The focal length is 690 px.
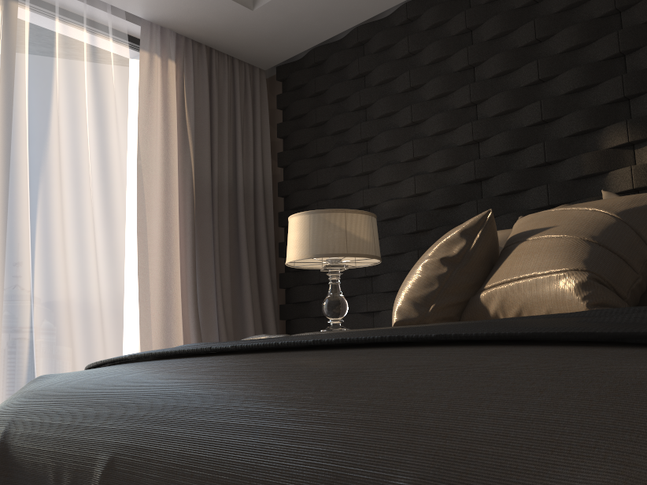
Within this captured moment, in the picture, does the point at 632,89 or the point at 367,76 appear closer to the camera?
the point at 632,89

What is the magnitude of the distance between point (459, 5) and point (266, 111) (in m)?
1.65

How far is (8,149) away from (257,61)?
5.78ft

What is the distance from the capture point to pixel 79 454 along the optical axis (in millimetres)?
1251

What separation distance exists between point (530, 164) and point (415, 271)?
1.26 metres

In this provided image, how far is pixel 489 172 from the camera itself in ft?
10.8

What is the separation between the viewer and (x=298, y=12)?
3979 mm

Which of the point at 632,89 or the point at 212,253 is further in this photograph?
the point at 212,253

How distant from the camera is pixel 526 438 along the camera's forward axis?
2.13ft

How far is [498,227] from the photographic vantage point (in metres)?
3.24

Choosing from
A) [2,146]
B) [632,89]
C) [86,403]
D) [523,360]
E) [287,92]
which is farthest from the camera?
[287,92]

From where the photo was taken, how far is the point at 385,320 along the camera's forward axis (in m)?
3.76

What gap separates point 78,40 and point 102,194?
80 centimetres

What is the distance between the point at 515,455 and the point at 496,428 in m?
0.04

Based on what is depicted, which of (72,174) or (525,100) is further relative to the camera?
(72,174)

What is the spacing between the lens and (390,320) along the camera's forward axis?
3.71 meters

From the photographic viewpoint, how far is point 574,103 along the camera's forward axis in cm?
299

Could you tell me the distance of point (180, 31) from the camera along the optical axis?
4.23m

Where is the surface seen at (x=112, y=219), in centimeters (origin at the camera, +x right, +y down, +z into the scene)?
(-110, -12, 382)

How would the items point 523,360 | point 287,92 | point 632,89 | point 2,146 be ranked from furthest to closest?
point 287,92, point 2,146, point 632,89, point 523,360

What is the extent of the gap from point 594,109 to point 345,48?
1796mm

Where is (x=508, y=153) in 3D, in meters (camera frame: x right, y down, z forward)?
(0.89, -0.43, 3.25)

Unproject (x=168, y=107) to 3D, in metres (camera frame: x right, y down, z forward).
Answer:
(-0.88, -0.78, 4.12)
